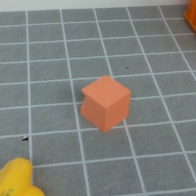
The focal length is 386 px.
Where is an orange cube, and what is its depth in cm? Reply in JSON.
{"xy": [105, 102], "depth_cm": 37.0}
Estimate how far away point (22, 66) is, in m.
0.466
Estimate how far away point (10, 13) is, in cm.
55.7
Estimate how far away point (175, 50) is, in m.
0.501
